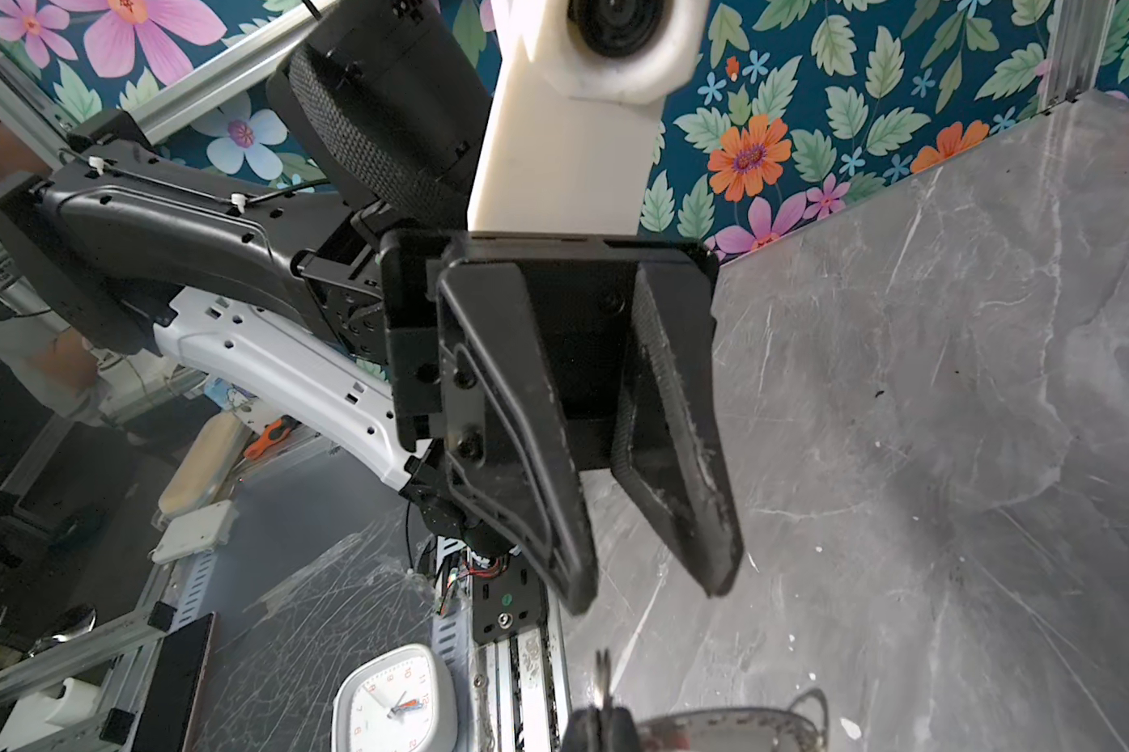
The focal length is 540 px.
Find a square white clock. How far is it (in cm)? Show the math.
Position in the image: (396, 715)
Endpoints: (333, 719), (456, 719)
Span in the image = 456 - 333 = 123 px
Physical span: about 10.4 cm
Depth = focal length * physical span / span in the image = 540 * 10.4 / 123 = 45.7 cm
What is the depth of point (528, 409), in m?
0.12
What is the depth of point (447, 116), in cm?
19.3
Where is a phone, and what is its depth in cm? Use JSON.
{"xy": [164, 735], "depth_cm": 55.0}
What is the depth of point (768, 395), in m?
0.54
